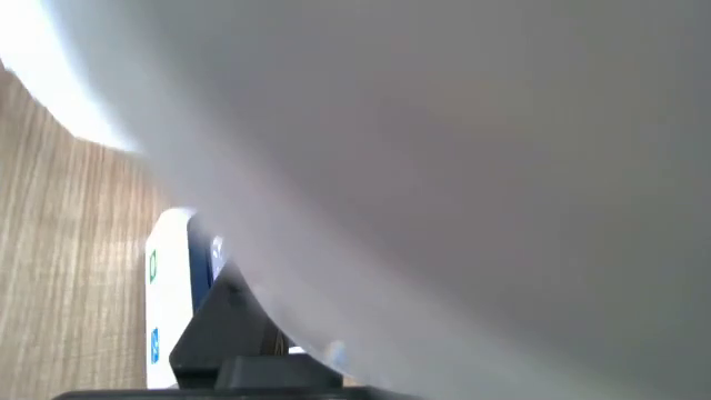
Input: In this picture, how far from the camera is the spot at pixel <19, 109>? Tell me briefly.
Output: The camera is separated from the spot at pixel <19, 109> by 24.3 cm.
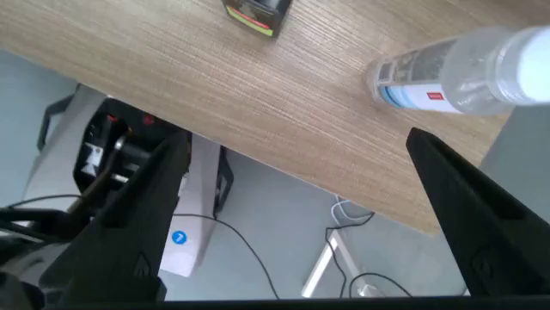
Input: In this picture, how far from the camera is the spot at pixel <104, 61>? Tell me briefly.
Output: The camera is separated from the spot at pixel <104, 61> by 31.9 cm.
